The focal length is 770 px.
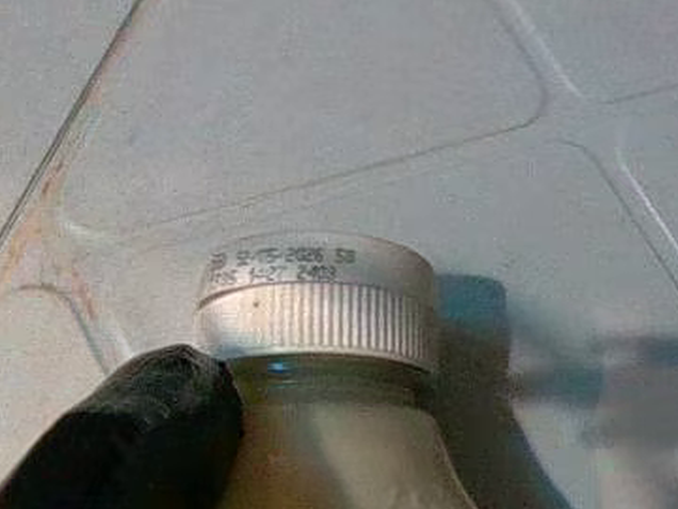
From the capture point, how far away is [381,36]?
0.165m

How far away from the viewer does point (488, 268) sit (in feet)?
0.486

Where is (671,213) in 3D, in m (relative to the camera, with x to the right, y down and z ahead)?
(0.070, -0.009, 0.155)

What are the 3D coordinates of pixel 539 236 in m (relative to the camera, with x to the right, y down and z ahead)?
(0.040, -0.004, 0.151)

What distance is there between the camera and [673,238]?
153 mm

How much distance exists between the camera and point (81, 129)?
0.154 metres

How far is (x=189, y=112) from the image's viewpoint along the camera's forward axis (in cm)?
15.6

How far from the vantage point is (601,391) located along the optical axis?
0.140m

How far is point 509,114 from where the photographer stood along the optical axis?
161mm

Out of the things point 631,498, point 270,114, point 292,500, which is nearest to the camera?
point 292,500

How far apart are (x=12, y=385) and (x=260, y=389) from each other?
0.173 feet

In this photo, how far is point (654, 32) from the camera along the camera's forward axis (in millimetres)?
171

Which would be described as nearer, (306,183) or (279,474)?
(279,474)

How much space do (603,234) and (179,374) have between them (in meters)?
0.097

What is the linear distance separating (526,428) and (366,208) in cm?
5.2

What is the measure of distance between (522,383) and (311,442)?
0.055 meters

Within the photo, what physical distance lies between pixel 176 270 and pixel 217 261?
0.029 m

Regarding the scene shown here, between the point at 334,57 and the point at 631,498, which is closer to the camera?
the point at 631,498

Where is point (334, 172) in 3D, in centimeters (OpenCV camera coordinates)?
(-0.1, -1.6, 15.3)

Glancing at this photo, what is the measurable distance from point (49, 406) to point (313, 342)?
0.181 feet

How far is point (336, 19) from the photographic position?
16.5cm

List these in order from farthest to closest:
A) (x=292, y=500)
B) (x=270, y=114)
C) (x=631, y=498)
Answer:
(x=270, y=114), (x=631, y=498), (x=292, y=500)
